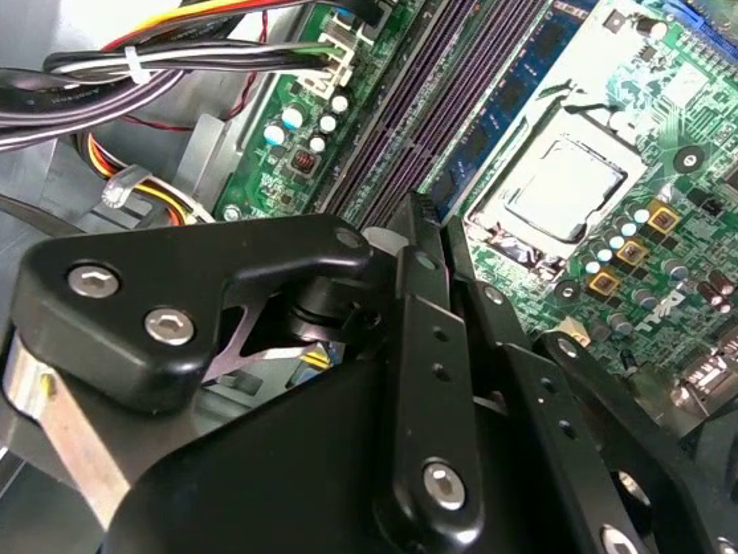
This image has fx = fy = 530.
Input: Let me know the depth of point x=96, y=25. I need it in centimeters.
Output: 20.4
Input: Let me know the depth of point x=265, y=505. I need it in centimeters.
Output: 6.2
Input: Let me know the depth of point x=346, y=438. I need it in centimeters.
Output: 7.6
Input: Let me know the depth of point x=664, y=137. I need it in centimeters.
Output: 19.9
